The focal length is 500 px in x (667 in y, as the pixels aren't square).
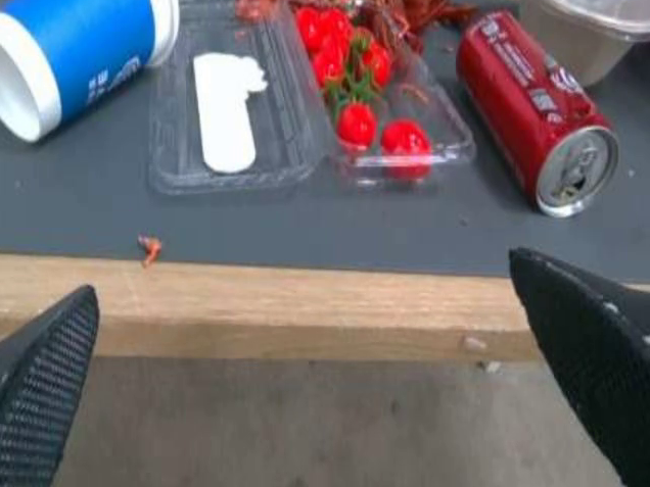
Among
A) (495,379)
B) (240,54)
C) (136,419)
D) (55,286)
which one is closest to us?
(55,286)

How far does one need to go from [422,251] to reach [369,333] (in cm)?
6.3

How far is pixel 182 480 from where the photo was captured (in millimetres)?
891

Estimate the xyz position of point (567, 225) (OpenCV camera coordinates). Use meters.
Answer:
(0.159, -0.009, 0.355)

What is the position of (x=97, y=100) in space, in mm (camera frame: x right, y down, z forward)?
(-154, -73, 321)

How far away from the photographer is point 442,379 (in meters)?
1.252

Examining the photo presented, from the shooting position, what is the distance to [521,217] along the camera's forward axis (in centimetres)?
34.9

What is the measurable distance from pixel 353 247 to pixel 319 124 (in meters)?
0.065

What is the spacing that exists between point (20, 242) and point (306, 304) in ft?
0.498

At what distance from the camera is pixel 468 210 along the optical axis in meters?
0.341

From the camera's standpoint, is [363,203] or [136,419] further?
[136,419]

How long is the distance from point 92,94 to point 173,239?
0.344 ft

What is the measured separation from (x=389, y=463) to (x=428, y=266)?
83.1 cm

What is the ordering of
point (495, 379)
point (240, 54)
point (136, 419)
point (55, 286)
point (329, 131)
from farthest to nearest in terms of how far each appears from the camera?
point (495, 379) → point (136, 419) → point (240, 54) → point (329, 131) → point (55, 286)

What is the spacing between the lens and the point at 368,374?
3.888ft

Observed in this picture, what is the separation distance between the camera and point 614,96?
51.0 centimetres

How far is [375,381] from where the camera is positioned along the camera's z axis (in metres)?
1.178

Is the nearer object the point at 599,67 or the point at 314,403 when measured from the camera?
the point at 599,67

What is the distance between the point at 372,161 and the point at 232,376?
0.829 metres

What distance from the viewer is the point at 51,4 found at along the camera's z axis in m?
0.276

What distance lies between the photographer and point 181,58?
0.386 metres

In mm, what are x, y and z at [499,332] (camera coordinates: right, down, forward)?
(91, 36, 279)

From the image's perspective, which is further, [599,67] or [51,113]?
[599,67]
